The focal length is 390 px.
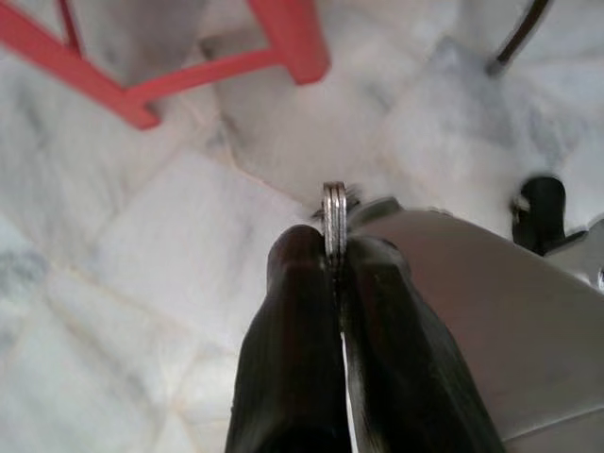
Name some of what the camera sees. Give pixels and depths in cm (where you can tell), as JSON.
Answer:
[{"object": "board stand", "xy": [514, 39], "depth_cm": 55.3}, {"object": "metal key ring", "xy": [334, 219]}, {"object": "marble floor", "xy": [141, 283], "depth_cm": 66.2}]

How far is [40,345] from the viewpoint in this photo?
2.297 ft

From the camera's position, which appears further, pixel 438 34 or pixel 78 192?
pixel 78 192

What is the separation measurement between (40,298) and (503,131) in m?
0.84

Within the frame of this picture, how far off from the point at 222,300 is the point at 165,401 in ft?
0.74

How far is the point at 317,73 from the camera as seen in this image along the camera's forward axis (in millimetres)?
555

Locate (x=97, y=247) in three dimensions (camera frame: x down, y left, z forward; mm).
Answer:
(39, 365, 658)

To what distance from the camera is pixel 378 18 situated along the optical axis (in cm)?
56.6

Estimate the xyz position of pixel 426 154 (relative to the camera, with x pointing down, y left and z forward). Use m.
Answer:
(-0.110, -0.182, 0.592)

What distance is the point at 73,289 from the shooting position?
0.68m

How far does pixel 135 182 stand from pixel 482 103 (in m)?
0.57

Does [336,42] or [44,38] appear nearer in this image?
[44,38]

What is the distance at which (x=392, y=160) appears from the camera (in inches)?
23.56

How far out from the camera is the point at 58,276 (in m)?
0.67

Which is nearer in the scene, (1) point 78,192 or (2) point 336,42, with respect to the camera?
(2) point 336,42

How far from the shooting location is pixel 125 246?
653mm

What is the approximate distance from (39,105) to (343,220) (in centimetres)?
75.1

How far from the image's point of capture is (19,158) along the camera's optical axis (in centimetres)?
65.6
